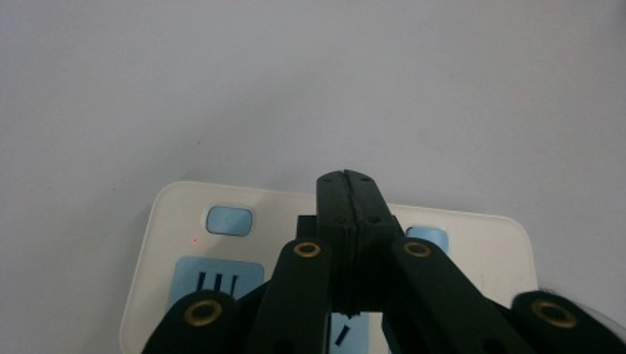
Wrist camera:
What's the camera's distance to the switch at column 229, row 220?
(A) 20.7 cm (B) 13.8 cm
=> (B)
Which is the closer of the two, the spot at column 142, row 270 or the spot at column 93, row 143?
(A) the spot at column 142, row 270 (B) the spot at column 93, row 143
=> (A)
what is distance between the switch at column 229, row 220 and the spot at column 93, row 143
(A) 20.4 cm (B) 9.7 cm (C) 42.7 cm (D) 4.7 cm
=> (B)
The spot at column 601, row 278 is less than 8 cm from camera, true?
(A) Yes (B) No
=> (B)
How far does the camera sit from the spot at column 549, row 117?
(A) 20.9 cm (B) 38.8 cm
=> (A)
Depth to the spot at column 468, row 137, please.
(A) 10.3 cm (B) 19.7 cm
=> (B)
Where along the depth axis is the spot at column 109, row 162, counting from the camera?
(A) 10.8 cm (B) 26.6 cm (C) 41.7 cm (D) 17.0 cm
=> (D)
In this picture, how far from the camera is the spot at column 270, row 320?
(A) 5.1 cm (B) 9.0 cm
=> (A)
